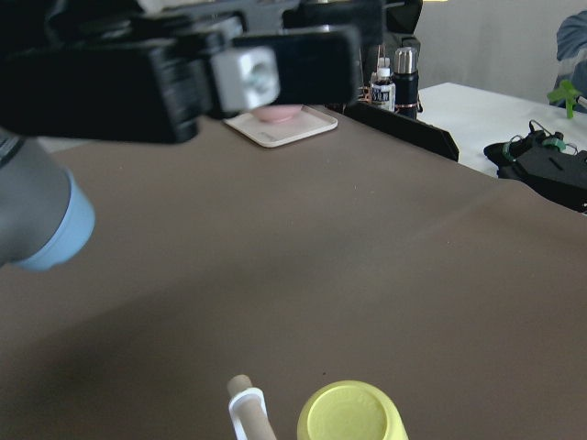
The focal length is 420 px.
Q1. What depth would a depth sensor at the camera report for the yellow cup seen at 352,418 (metres)?
A1. 0.226m

Q2. I'd like the distance from the camera to the spot at 422,198. Measure in metres.
A2. 0.732m

Q3. The spot at 271,260 is how far from the camera (metres)?
A3. 0.621m

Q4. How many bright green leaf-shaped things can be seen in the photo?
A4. There is one.

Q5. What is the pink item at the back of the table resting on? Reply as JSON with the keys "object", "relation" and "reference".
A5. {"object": "pink item", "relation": "on", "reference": "pale tray"}

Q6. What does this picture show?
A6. A close view from a robot's gripper over a brown tabletop, with a few objects at the near edge and others on and beyond the far side of the table.

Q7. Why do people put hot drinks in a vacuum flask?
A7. A vacuum flask slows the loss of heat, so the drink stays hot for longer.

